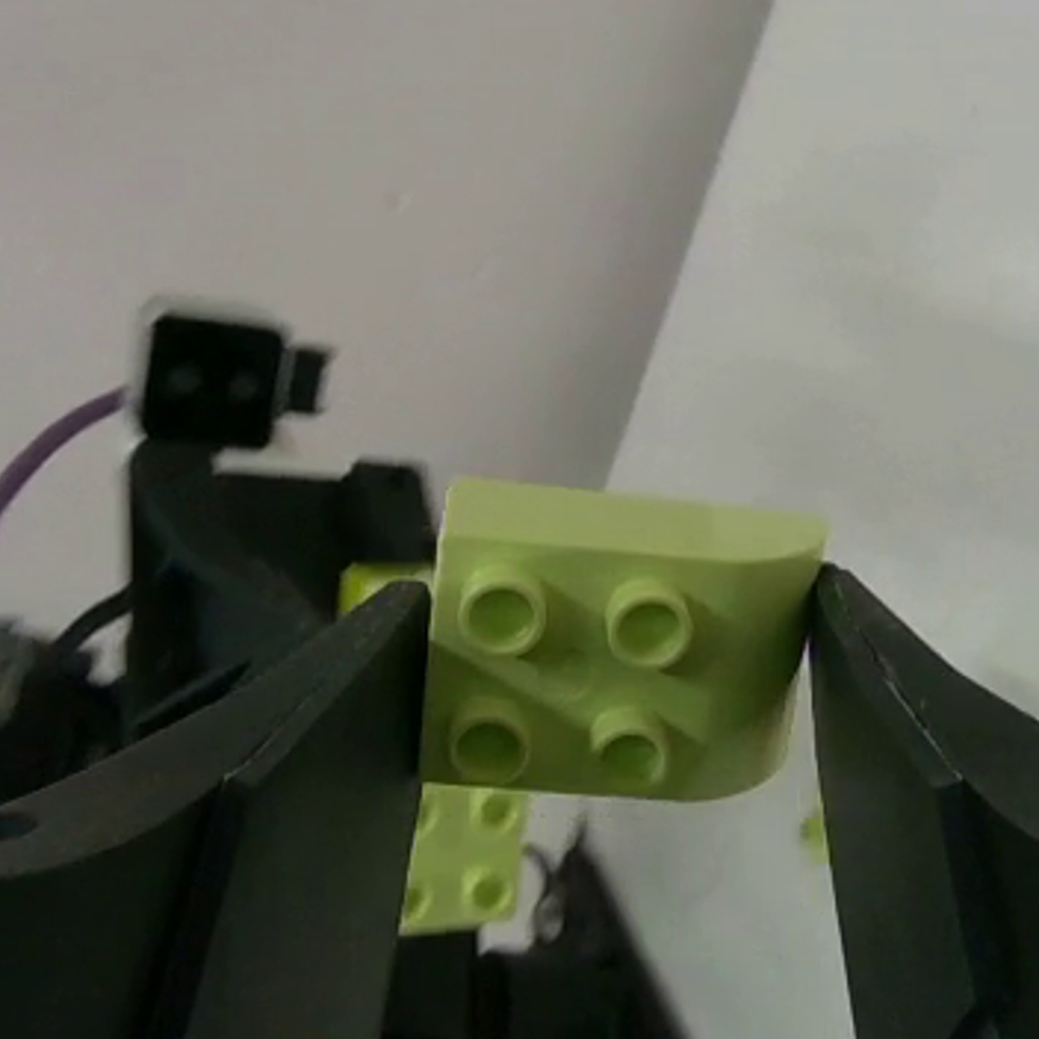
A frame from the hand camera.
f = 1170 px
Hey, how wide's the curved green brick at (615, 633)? 4.3 centimeters
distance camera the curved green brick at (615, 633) 12.6 centimeters
